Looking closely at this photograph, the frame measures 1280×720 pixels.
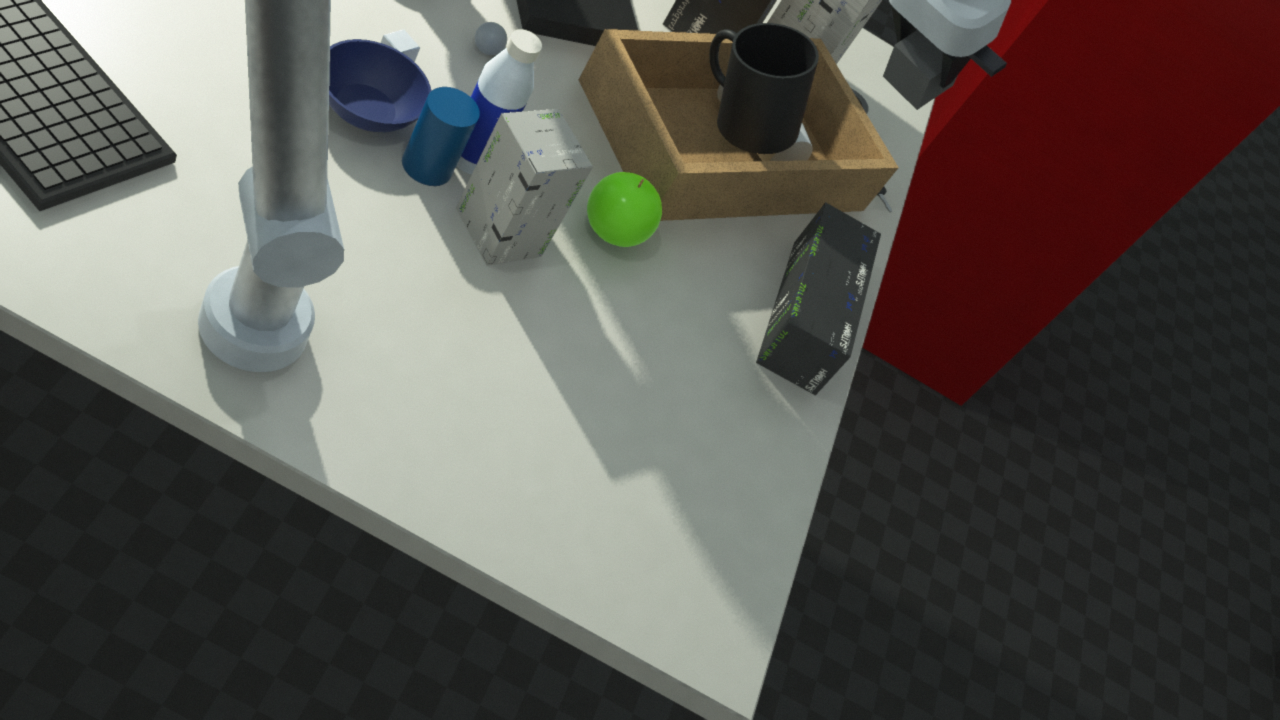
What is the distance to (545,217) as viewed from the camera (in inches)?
49.96

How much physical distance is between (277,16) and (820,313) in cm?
66.3

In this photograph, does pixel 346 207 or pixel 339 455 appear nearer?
pixel 339 455

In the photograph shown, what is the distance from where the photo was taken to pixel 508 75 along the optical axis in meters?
1.27

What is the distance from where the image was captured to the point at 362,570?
2.12m

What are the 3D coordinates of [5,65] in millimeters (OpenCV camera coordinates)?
(-540, -251, 1172)

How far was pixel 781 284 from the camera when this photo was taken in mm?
1446

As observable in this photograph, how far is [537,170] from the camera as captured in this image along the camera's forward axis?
1.20 m

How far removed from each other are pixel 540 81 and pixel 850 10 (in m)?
0.38

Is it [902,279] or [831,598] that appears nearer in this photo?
[831,598]

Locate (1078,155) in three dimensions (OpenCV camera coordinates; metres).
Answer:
(0.777, -0.362, 2.439)

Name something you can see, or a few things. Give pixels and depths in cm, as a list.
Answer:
- box (820, 300): 135.5 cm
- bottle (501, 91): 127.3 cm

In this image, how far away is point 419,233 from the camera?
1281 mm

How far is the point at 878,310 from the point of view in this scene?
9.235 ft

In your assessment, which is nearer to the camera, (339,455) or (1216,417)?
(339,455)

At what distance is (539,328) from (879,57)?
2.462 feet

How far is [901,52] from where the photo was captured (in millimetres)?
1087

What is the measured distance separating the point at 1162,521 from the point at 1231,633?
0.27 meters
